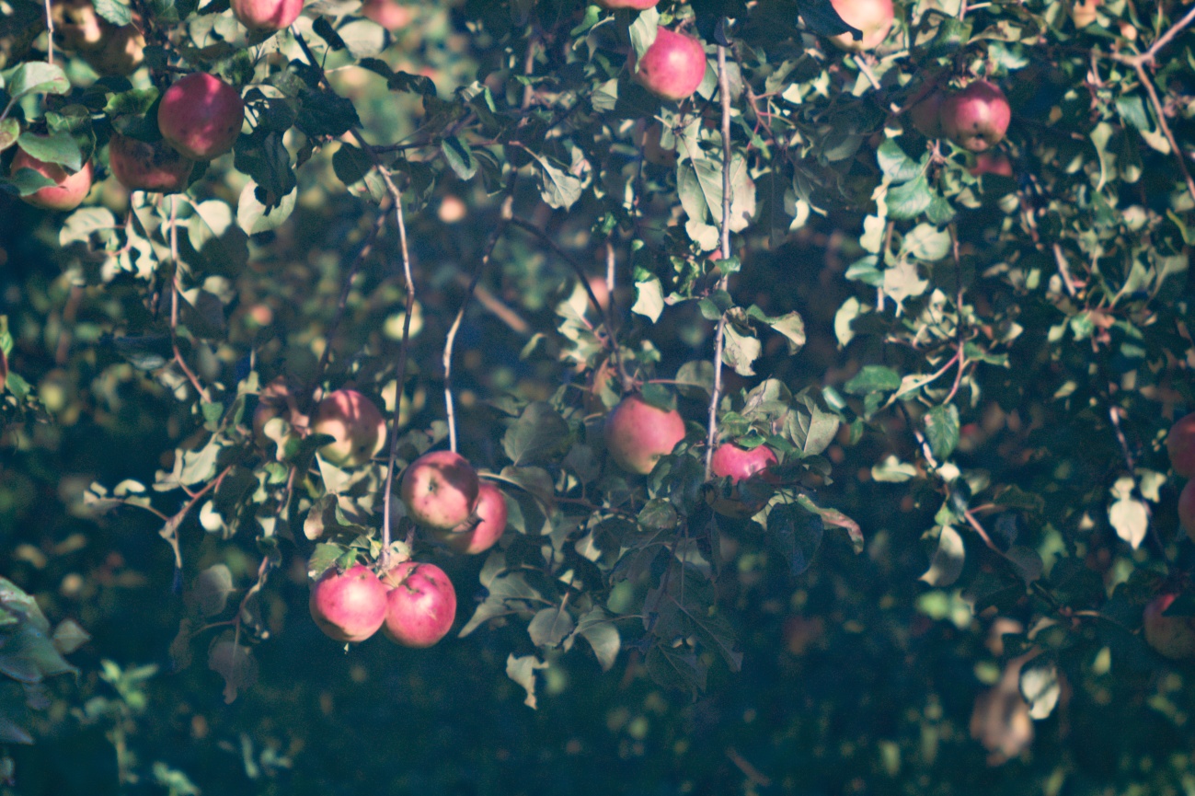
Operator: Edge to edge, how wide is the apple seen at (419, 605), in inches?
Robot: approx. 2.8 inches
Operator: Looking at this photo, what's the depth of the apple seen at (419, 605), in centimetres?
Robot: approx. 101.7 centimetres
